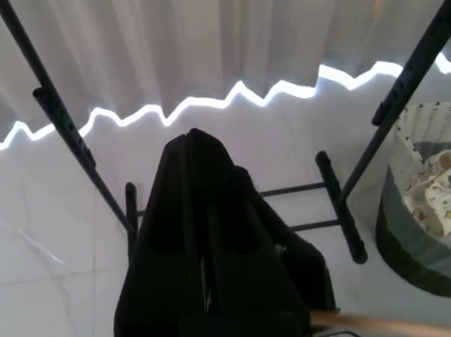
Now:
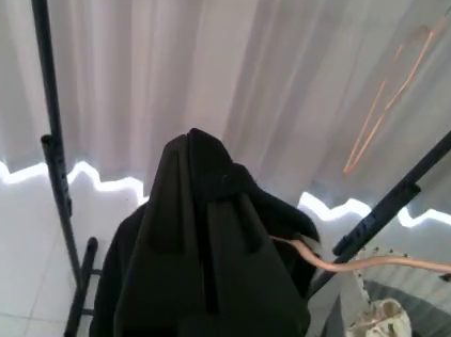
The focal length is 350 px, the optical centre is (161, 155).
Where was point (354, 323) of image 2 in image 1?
[410, 187]
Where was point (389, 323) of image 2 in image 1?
[449, 175]
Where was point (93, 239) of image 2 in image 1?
[130, 184]
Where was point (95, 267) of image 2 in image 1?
[139, 208]
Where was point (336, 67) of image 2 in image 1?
out of view
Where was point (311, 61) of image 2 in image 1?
out of view
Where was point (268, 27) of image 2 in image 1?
out of view
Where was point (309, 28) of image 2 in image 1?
out of view
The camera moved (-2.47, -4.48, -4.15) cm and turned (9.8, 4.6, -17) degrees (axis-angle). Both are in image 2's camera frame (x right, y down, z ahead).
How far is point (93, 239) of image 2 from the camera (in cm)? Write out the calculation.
In image 1: (130, 184)
Lens distortion: small
Without the rotation = (130, 184) rotated by (-9.8, -4.6, 17) degrees = (84, 230)
Shift in x = 84 - 93 = -9 px, too small to triangulate
Depth ≈ 129.7 cm
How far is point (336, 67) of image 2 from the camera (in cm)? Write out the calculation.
In image 1: out of view, so can't triangulate
Depth ≈ 107.5 cm
